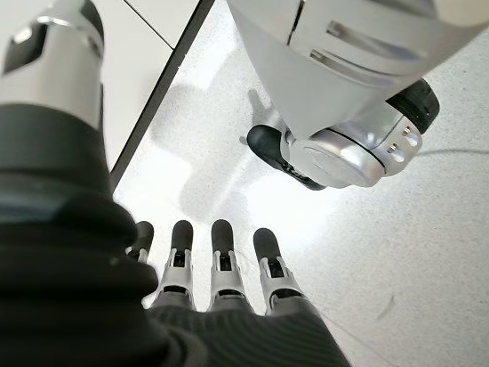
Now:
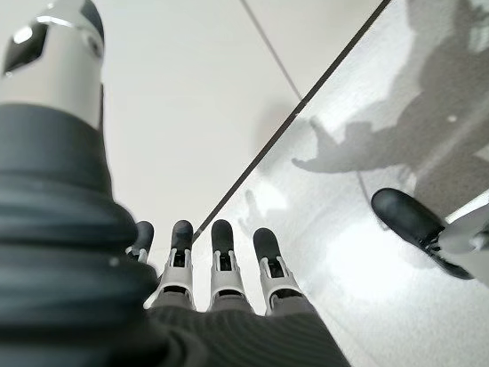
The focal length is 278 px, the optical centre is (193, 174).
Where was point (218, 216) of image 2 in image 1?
[122, 181]
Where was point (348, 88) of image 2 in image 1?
[217, 38]
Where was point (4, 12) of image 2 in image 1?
out of view
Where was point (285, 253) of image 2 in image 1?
[187, 200]
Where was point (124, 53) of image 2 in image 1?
out of view
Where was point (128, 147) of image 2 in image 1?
out of view
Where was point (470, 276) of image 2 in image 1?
[323, 185]
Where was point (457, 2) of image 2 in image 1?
out of view
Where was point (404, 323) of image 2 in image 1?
[283, 235]
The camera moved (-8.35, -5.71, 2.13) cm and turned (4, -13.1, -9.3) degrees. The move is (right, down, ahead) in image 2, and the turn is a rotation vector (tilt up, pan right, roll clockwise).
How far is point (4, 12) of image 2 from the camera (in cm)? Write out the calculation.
Same point in image 1: out of view, so can't triangulate
Depth by eye ≈ 19.2 cm
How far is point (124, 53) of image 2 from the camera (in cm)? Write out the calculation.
Same point in image 1: out of view, so can't triangulate
Depth by eye ≈ 26.4 cm
